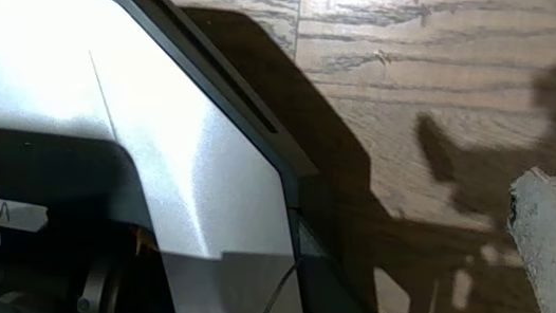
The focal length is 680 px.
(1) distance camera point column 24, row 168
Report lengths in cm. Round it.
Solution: It's about 48 cm away.
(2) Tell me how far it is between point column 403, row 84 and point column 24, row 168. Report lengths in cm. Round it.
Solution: That's roughly 35 cm.
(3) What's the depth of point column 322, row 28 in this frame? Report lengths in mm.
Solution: 661 mm or so.
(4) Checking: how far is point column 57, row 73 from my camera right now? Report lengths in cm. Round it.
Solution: Looks like 45 cm.
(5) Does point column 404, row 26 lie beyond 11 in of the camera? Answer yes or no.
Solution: yes
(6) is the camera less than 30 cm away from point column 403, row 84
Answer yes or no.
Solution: no
